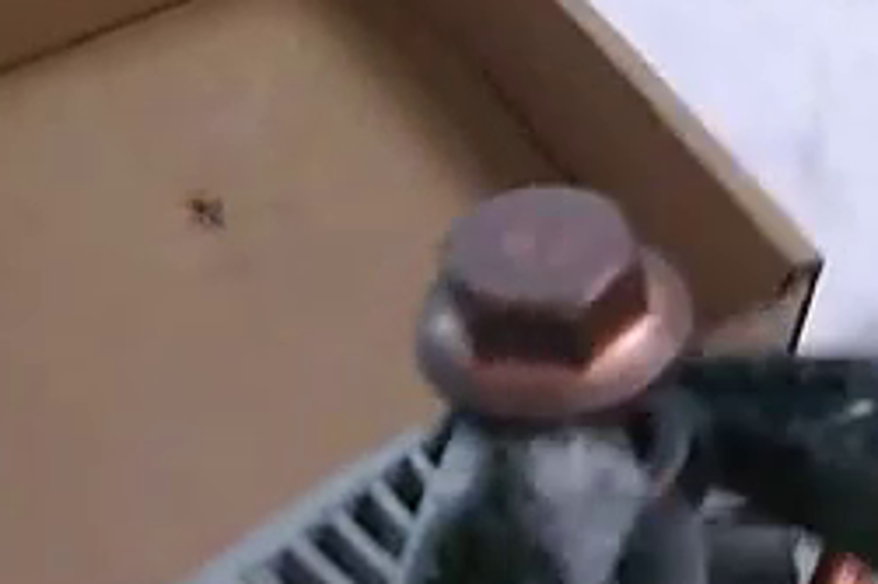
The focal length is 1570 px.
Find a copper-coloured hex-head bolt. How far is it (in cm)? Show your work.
Pixel: (557, 316)
Edge pixels: (458, 221), (622, 404)
Size in pixels = sqrt((622 - 458)^2 + (404 - 221)^2) = 246 px
True size: about 1.9 cm
Depth = focal length * true size / size in pixels = 1570 * 1.9 / 246 = 12.1 cm
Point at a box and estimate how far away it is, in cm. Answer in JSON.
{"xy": [50, 194], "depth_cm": 31.4}
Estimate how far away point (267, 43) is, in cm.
34.2
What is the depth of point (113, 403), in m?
0.28
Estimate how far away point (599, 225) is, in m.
0.12
